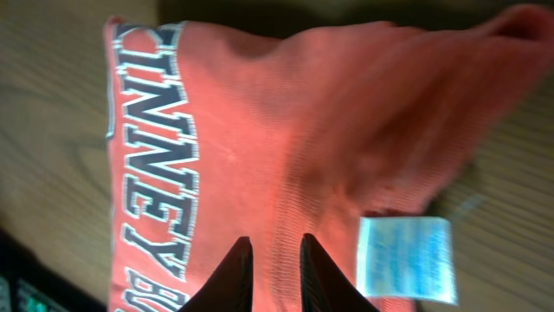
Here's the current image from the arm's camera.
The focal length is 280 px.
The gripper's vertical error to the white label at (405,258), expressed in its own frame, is 1.3 cm down.
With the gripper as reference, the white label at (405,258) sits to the right.
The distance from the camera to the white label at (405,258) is 11.2 cm.
